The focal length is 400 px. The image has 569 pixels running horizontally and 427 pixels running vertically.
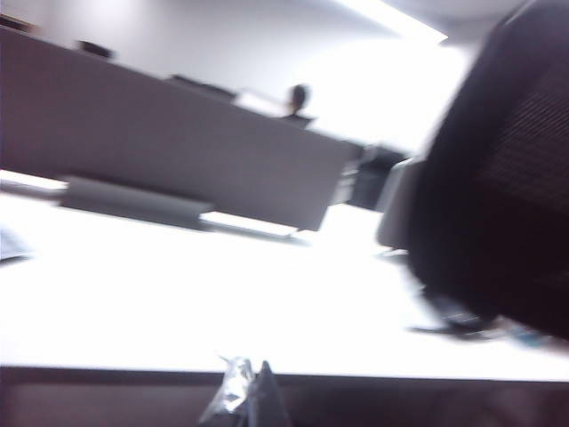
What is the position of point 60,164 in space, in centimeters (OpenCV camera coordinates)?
(-59.5, -13.0, 104.4)

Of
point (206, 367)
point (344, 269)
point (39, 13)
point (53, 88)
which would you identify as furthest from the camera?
point (39, 13)

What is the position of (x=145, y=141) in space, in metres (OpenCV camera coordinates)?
(-0.398, -0.197, 1.097)

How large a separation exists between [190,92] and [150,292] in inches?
23.49

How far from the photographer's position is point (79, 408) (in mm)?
1336

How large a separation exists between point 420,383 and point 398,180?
87.0cm

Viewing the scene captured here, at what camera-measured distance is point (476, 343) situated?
1024mm

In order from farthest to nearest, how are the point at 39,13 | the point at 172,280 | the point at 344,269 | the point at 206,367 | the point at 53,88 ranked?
the point at 39,13, the point at 344,269, the point at 53,88, the point at 172,280, the point at 206,367

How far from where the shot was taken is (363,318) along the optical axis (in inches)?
36.65

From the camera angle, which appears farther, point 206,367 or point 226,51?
point 226,51

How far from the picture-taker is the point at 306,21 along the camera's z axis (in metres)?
4.685

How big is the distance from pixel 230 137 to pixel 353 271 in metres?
0.550

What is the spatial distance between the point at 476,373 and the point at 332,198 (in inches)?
27.84

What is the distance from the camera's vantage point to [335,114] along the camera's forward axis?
5.040 meters

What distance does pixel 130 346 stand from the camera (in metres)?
0.558

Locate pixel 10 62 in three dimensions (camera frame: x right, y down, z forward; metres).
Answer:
(-0.649, -0.350, 0.929)

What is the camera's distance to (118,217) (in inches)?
40.24

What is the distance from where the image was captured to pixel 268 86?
15.860 feet

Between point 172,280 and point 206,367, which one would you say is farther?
point 172,280

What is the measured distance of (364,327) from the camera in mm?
886

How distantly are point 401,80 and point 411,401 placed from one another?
4.377 m

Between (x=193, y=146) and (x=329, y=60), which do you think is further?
(x=329, y=60)

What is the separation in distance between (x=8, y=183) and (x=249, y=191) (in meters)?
0.624
